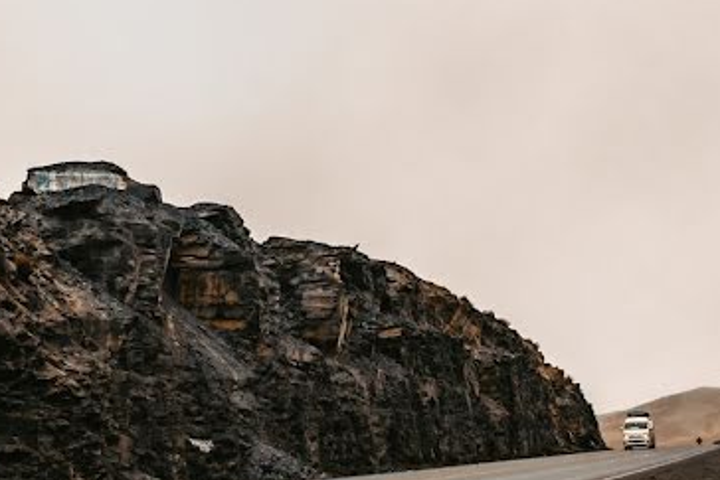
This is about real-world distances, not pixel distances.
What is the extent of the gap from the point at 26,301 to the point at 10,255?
7.12 ft

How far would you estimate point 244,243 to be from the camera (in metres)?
64.4

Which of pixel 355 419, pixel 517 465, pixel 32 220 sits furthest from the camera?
pixel 355 419

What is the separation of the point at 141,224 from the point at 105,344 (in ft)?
45.1

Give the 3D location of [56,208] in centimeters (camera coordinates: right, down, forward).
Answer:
(-1357, -138, 4856)

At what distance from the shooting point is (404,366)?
7909 centimetres

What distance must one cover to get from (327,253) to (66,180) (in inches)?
761

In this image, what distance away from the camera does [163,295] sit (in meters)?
48.1

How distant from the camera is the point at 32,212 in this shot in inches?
1895

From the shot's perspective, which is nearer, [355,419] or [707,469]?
[707,469]

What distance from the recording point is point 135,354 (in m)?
39.6

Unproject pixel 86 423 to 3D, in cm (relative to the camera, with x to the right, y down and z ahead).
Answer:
(-804, 541, 3216)

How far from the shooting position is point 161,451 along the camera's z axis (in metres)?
37.6

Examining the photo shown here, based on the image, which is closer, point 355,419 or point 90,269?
point 90,269

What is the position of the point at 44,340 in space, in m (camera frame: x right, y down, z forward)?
(-9.58, 3.09, 33.05)

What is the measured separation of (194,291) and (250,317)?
3.09m

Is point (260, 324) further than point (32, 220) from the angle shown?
Yes

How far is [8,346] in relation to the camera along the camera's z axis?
30057 millimetres

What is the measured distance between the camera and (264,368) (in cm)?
5444

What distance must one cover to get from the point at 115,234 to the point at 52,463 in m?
19.0

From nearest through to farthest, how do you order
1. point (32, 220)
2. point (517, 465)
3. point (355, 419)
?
1. point (32, 220)
2. point (517, 465)
3. point (355, 419)

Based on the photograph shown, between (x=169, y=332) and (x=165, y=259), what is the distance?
19.0 ft

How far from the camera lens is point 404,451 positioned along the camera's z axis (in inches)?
2893
